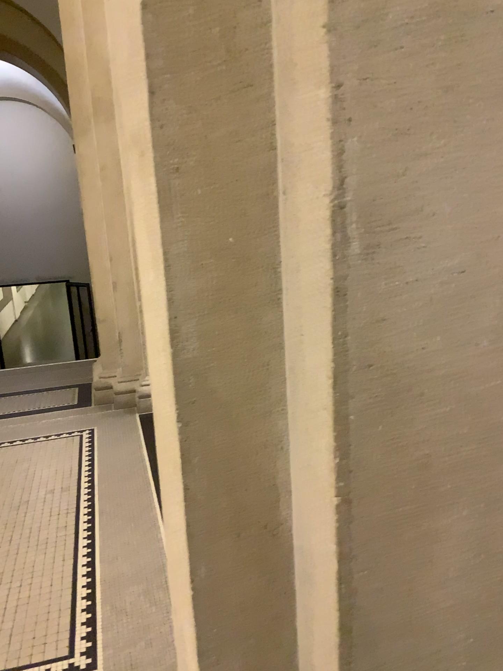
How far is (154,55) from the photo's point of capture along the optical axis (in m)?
0.76

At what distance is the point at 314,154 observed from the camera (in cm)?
70

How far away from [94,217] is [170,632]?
3311 millimetres

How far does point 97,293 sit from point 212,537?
4026 mm

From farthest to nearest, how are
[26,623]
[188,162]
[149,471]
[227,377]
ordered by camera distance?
[149,471] > [26,623] > [227,377] > [188,162]

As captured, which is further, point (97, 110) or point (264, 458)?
point (97, 110)

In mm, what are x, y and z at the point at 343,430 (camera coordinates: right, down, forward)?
(124, 136, 744)

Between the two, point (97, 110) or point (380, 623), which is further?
point (97, 110)

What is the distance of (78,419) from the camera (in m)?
4.36

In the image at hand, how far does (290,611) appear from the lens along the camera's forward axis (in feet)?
3.28

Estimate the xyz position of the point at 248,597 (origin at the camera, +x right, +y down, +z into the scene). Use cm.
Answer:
(0, 47, 97)

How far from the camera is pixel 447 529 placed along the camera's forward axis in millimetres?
826

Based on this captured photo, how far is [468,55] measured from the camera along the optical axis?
2.23 ft

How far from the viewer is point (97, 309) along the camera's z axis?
15.5 feet

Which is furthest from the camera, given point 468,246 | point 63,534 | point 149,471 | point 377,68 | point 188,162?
point 149,471

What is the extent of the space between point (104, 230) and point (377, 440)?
4088mm

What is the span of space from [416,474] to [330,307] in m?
0.28

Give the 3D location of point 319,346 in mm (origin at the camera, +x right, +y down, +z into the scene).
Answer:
(95, 24, 761)

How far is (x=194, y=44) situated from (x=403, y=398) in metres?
0.56

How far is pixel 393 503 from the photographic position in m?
0.79

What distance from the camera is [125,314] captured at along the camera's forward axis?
4.59 m

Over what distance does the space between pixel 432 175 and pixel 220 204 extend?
0.30m
